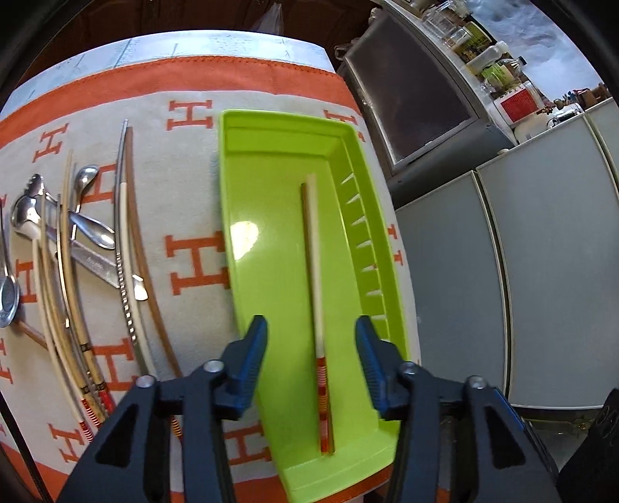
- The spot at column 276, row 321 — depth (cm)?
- ~17.0 centimeters
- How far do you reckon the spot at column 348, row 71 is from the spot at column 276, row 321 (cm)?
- ~93.8 centimeters
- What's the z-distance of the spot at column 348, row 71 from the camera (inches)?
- ~26.9 inches
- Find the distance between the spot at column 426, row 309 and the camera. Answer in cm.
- ~57.5 centimeters
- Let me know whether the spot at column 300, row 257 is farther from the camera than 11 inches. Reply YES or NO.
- NO
